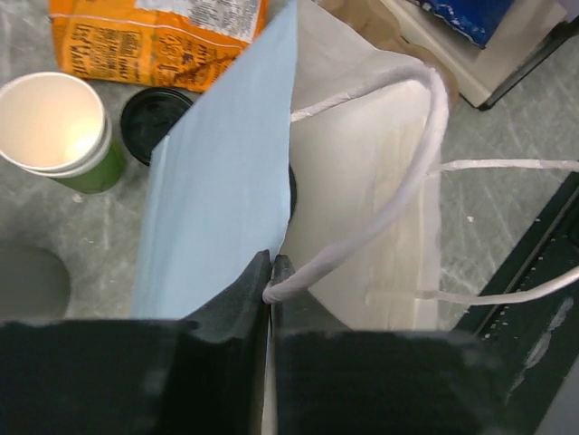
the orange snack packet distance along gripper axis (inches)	13.4
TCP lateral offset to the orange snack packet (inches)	left 6.3
